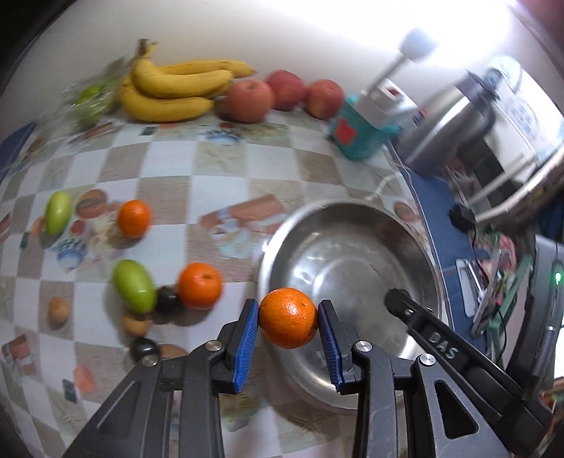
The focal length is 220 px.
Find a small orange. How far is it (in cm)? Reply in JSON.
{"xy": [288, 318], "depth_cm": 10.5}
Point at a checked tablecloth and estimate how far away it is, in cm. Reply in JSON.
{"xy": [169, 183], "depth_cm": 21.2}
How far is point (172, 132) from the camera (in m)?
0.24
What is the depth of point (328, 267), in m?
0.23
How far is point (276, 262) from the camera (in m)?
0.19
